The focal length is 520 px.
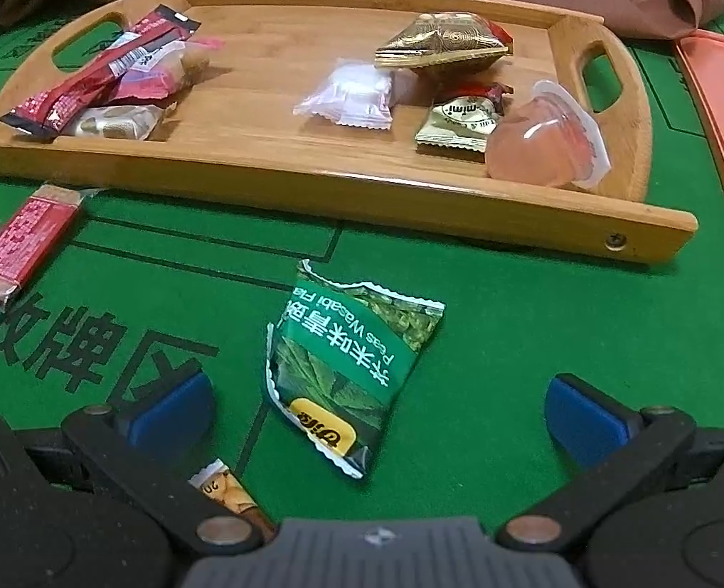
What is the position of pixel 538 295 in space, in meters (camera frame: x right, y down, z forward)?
(0.064, 0.001, 0.187)

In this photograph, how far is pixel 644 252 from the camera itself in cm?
18.5

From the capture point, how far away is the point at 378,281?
0.193 m

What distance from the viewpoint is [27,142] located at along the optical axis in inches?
8.56

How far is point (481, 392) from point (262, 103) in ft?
0.618

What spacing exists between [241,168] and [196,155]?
2.1cm

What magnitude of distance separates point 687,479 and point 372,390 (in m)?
0.090

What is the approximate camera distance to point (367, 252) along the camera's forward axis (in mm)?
204

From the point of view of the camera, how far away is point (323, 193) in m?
0.199

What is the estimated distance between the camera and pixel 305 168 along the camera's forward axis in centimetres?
19.3

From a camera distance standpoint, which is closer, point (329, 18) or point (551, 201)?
point (551, 201)

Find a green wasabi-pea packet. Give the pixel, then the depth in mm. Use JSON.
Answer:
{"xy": [348, 360], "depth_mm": 148}

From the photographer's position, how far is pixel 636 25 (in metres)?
0.344

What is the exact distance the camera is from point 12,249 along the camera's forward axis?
19.6 cm

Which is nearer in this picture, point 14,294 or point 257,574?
point 257,574

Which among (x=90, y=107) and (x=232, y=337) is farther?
(x=90, y=107)

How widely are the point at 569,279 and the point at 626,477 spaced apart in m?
0.134

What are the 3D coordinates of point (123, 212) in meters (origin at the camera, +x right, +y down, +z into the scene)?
(-0.109, -0.035, 0.222)
